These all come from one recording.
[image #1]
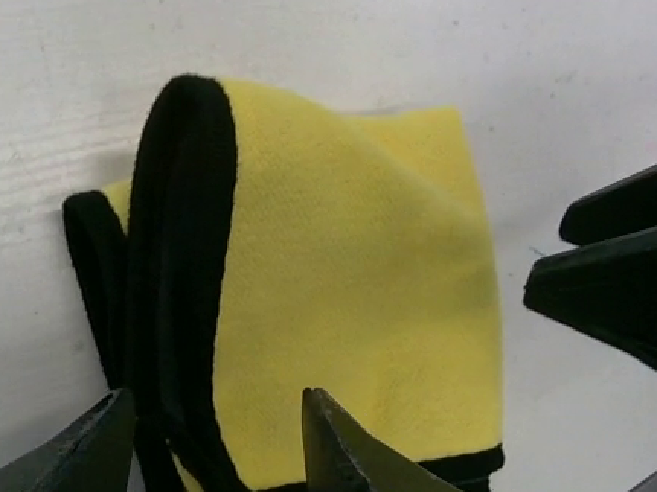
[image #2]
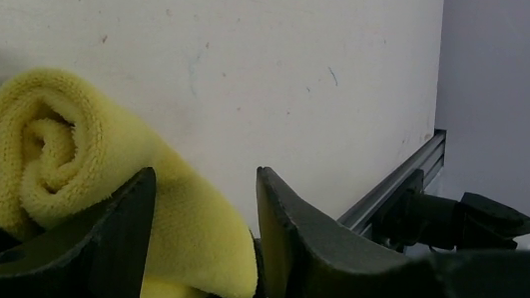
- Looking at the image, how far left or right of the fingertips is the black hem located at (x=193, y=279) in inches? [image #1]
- left 0.3 in
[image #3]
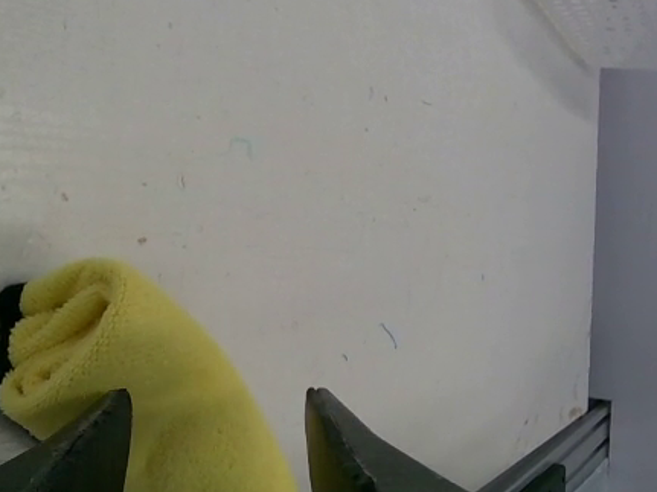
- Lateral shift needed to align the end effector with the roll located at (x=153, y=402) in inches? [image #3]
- left 0.6 in
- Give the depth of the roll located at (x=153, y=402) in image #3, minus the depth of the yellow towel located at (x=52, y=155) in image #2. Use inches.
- 1.3 in
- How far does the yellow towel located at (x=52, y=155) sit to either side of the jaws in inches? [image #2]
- left 1.7 in
